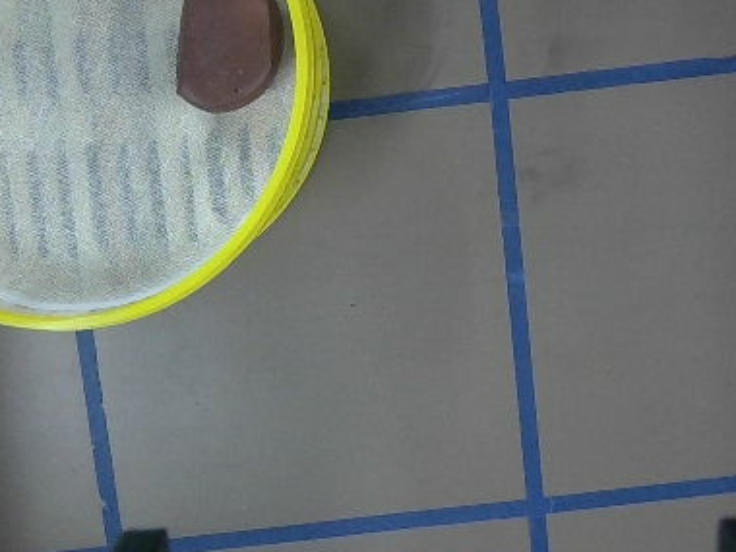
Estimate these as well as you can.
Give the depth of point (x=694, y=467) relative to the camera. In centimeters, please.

52cm

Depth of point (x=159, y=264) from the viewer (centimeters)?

41cm

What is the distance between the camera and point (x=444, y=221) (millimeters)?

494mm

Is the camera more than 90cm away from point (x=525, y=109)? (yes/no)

no

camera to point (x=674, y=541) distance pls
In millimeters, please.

528mm

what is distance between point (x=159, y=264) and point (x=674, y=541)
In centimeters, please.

34cm

